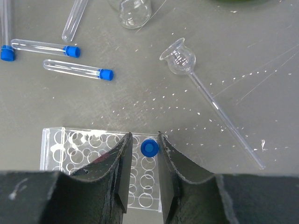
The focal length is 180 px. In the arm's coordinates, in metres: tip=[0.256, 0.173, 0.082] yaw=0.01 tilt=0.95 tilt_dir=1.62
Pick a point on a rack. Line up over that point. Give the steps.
Rack: at (84, 142)
Going straight down, the gripper lands at: (148, 134)
Error right in the image: about -0.079 m
Error up in the image: about -0.010 m
Image right, in the arm's axes = (cos(yaw), sin(yaw)) = (cos(0.01), sin(0.01)) = (1.000, 0.010)
Image up, in the arm's axes = (-sin(yaw), cos(yaw)) = (-0.010, 1.000)
Move = error right * image right + error up * image up = -0.079 * (1.000, 0.010) + (-0.010) * (-0.010, 1.000) = (-0.079, -0.011) m
New position = tip + move = (0.256, 0.173) + (-0.079, -0.011) = (0.177, 0.162) m
Distance to move = sqrt((-0.079)^2 + (-0.011)^2) = 0.080 m
Already lined up (within 0.02 m)? 0.080 >= 0.02, so no
